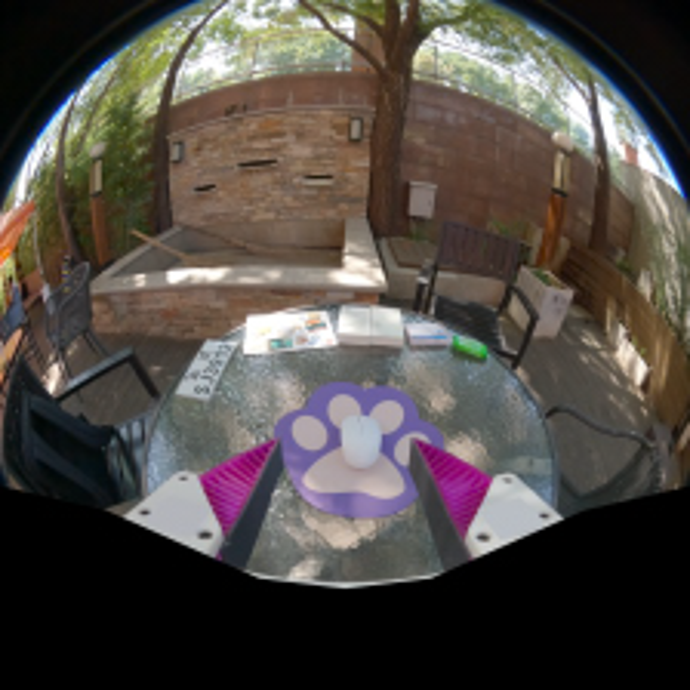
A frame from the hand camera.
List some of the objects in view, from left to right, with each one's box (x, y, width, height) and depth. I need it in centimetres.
1. tree: [154, 0, 71, 234], 277.7 cm
2. purple paw mouse pad: [274, 382, 170, 136], 42.1 cm
3. white book: [336, 305, 34, 40], 62.0 cm
4. white computer mouse: [342, 416, 40, 52], 37.2 cm
5. white book: [370, 305, 34, 43], 62.7 cm
6. white book: [407, 323, 43, 25], 63.0 cm
7. small white box: [410, 182, 27, 37], 284.2 cm
8. black metal chair: [413, 222, 126, 148], 134.3 cm
9. green object: [453, 336, 34, 24], 59.9 cm
10. white planter box: [508, 268, 65, 71], 182.0 cm

